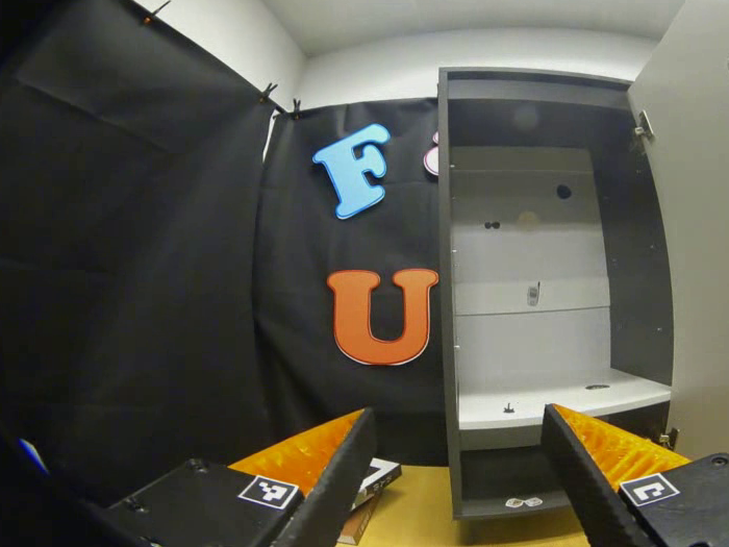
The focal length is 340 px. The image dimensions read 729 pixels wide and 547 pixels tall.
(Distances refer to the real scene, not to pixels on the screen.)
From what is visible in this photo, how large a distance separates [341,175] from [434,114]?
0.421 metres

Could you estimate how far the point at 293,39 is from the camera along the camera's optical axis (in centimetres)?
175.2

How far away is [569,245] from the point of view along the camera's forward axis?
60.6cm

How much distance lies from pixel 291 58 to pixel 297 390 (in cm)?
214.3

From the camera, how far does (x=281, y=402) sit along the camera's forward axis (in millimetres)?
953

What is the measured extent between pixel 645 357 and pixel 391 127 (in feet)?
3.536

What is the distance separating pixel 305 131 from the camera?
1139 mm

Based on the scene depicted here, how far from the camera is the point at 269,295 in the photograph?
3.201 feet

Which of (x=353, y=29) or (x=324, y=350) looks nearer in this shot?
(x=324, y=350)

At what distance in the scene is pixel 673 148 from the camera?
0.291 metres

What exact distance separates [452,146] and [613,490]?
795 mm

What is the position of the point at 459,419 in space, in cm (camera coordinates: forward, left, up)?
(39.3, -11.4, -22.3)

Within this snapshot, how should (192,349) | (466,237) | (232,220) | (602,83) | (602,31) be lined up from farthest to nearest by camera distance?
(602,31), (232,220), (192,349), (466,237), (602,83)

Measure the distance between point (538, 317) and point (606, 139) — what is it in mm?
469

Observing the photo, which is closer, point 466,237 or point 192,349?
point 466,237

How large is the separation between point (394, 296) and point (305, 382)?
391 mm

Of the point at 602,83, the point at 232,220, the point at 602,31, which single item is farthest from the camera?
the point at 602,31

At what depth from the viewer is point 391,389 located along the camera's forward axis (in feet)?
2.756

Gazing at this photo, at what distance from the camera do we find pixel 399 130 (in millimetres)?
1054

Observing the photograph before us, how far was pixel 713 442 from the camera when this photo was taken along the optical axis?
18.7 centimetres

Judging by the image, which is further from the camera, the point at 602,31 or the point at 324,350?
the point at 602,31

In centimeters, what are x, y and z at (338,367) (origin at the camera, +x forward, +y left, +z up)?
(89.6, 8.2, -29.1)

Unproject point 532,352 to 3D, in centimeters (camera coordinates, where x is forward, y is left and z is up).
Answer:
(59.1, -32.9, -18.7)
